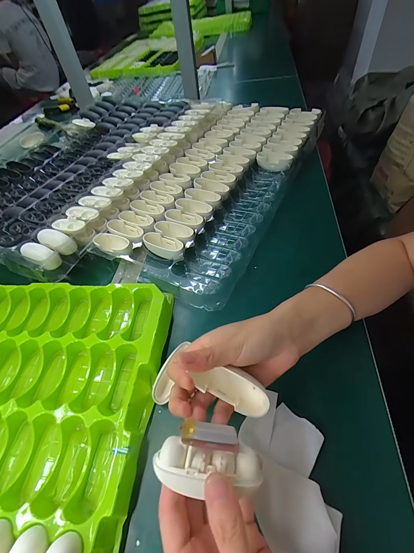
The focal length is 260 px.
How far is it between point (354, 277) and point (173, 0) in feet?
2.38

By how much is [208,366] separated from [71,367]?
0.19 m

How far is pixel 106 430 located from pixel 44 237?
0.29m

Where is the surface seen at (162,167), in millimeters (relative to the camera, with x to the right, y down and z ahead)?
(-89, -218, 518)

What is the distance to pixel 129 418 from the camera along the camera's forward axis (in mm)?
243

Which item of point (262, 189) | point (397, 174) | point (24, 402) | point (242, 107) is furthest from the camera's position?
point (397, 174)

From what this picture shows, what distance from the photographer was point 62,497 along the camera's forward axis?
22.8 centimetres

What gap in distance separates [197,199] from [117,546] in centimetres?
42.3

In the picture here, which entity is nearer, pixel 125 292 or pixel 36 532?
pixel 36 532

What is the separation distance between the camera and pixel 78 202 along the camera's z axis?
449 millimetres

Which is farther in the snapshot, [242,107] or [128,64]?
[128,64]

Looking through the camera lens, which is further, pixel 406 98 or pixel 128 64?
pixel 406 98

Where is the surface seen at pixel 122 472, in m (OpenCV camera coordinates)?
(-0.070, 0.164, 0.216)

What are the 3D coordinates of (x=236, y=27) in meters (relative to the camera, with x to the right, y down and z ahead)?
(0.165, -1.375, 1.426)

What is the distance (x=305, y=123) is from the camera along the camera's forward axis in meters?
0.58

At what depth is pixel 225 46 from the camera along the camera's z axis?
1466mm

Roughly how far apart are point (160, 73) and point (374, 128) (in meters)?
1.05

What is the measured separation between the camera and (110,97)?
0.74m

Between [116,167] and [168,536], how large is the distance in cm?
53.4

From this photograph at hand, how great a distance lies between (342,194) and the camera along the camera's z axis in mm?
1338

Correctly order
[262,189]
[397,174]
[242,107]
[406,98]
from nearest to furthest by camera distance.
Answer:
[262,189]
[242,107]
[397,174]
[406,98]

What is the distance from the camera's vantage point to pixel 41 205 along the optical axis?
465 mm

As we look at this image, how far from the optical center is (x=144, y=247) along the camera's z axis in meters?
0.40
